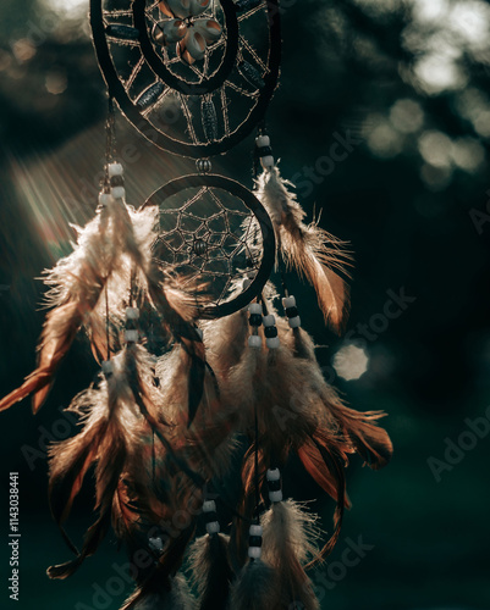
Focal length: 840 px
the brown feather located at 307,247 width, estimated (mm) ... 31
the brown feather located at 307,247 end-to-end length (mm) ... 100
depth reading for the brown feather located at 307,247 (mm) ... 502
